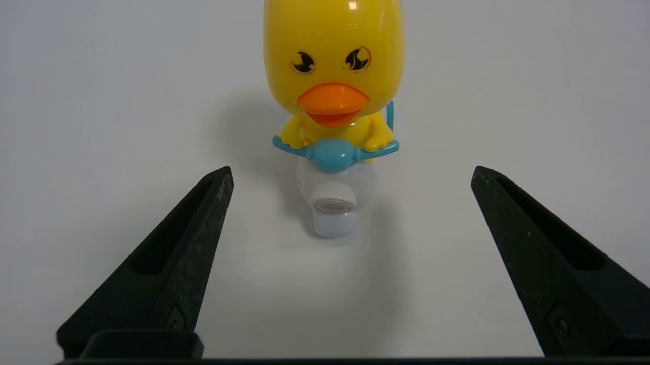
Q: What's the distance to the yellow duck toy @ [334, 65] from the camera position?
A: roughly 99 mm
